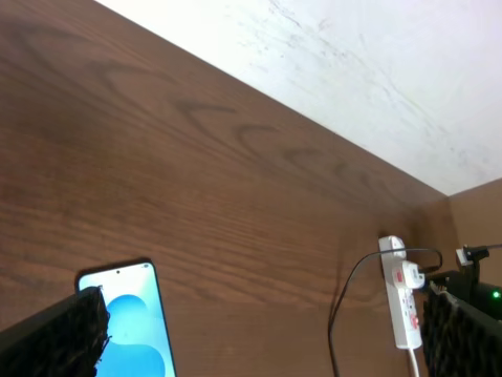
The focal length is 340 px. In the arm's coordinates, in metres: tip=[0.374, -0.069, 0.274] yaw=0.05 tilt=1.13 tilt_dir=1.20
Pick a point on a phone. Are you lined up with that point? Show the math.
Phone: at (136, 356)
Spot straight below the gripper: (45, 353)
Gap right in the picture: about 0.073 m
Gap up in the picture: about 0.001 m
Picture right, in the arm's axes = (cos(yaw), sin(yaw)) = (cos(0.05), sin(0.05)) = (0.999, 0.050)
Picture up, in the arm's axes = (-sin(yaw), cos(yaw)) = (-0.050, 0.999)
Move = gap right * picture right + gap up * picture up = 0.073 * (0.999, 0.050) + 0.001 * (-0.050, 0.999) = (0.073, 0.005) m
Target = tip + move = (0.374, -0.069) + (0.073, 0.005) = (0.447, -0.064) m
Distance to move = sqrt(0.073^2 + 0.005^2) = 0.073 m
Lined up (within 0.02 m)? 0.073 >= 0.02, so no
